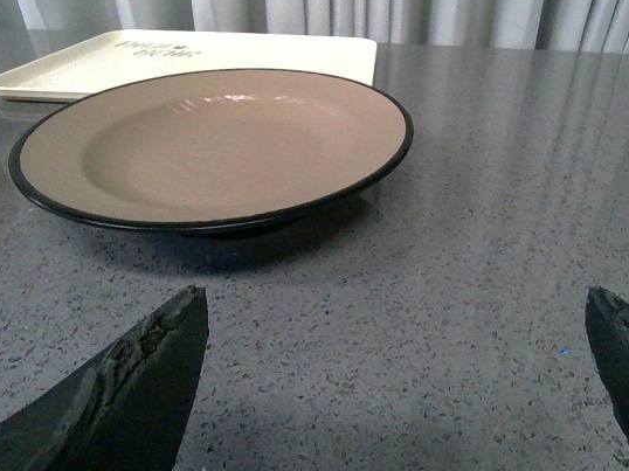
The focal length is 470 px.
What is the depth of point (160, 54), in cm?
60.7
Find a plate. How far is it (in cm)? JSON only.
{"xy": [220, 150], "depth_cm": 31.9}
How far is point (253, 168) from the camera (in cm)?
30.4
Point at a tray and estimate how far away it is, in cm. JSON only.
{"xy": [116, 59], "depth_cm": 58.8}
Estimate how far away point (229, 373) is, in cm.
18.4
